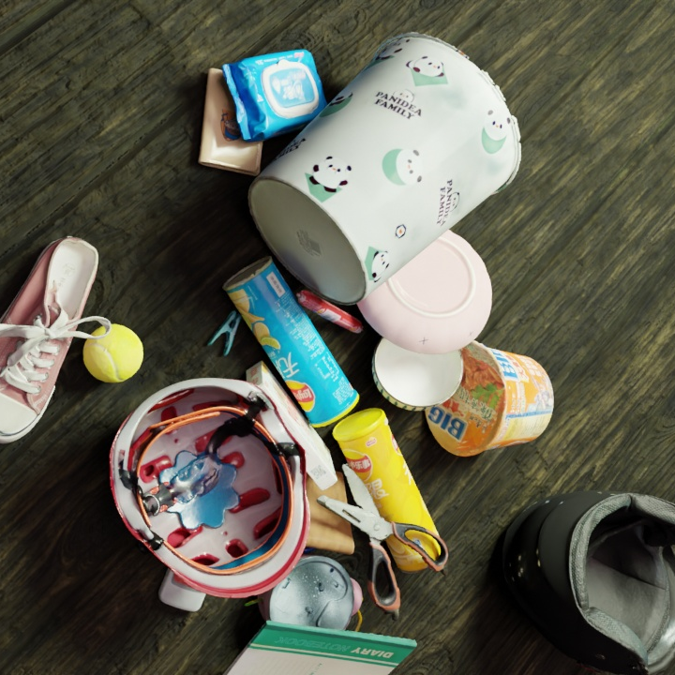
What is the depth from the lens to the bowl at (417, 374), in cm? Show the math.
Opposite edges: (372, 372), (463, 372)
Physical span parallel to the image plane: about 11.9 cm
Span in the image = 463 - 372 = 91 px
Focal length: about 860 px
Depth = focal length * physical span / span in the image = 860 * 11.9 / 91 = 112.5 cm
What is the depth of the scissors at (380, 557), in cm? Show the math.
Opposite edges: (342, 472), (448, 554)
Physical span parallel to the image plane: about 16.5 cm
Span in the image = sqrt((448 - 342)^2 + (554 - 472)^2) = 134 px
Depth = focal length * physical span / span in the image = 860 * 16.5 / 134 = 105.9 cm
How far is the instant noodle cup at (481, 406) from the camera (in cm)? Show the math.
Opposite edges: (425, 411), (552, 411)
Physical span parallel to the image plane: about 17.1 cm
Span in the image = 552 - 425 = 127 px
Depth = focal length * physical span / span in the image = 860 * 17.1 / 127 = 115.8 cm
